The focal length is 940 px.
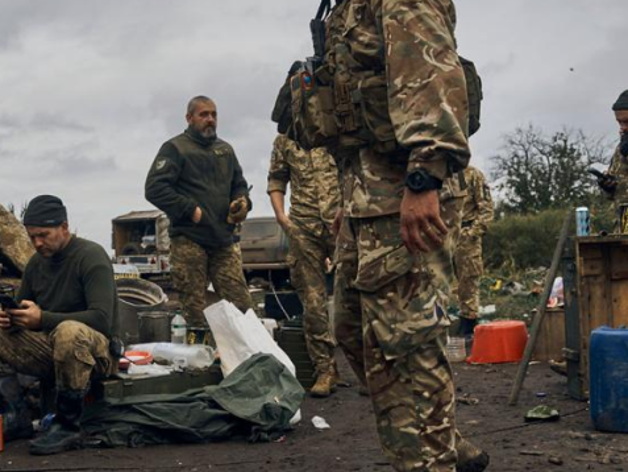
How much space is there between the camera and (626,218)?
26.7 ft

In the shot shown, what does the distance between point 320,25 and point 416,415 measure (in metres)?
1.67

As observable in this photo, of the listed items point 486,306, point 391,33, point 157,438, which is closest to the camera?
point 391,33

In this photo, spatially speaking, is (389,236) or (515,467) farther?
(515,467)

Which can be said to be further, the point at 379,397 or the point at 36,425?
the point at 36,425

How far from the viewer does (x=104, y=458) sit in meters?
5.79

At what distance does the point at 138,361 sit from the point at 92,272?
136cm

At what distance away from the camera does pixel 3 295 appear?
599 cm

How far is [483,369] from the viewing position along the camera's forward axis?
380 inches

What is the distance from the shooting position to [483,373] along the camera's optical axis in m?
9.31

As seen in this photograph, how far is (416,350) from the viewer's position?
3572 mm

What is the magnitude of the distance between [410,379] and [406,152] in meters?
0.86

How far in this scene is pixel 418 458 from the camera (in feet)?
11.7

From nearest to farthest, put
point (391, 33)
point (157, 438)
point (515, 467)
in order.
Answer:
1. point (391, 33)
2. point (515, 467)
3. point (157, 438)

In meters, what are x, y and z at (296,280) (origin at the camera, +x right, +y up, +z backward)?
(-0.15, -0.38, -8.07)

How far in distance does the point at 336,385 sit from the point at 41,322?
120 inches

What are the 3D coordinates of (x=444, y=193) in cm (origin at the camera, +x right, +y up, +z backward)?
(51, 17, -375)

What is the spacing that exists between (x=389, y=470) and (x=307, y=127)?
2.23m

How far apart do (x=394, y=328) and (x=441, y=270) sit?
0.32 meters

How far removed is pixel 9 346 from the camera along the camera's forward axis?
6090mm

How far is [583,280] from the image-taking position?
7.21 meters

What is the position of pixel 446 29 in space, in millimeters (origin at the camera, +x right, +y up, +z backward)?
(497, 775, -3582)

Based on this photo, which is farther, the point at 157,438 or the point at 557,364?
the point at 557,364
